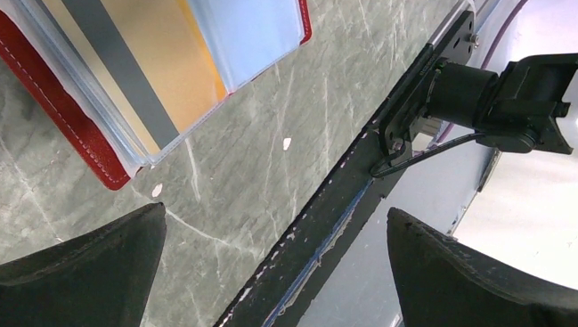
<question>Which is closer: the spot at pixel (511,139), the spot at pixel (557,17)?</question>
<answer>The spot at pixel (511,139).</answer>
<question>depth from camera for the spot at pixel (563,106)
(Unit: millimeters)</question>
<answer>318 millimeters.</answer>
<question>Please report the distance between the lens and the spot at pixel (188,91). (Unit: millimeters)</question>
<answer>193 millimeters.</answer>
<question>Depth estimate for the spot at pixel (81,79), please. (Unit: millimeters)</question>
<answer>155 millimeters.</answer>
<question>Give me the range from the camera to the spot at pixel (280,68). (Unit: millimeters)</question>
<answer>256 millimeters.</answer>
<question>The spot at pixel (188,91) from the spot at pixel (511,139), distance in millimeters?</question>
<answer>304 millimeters.</answer>
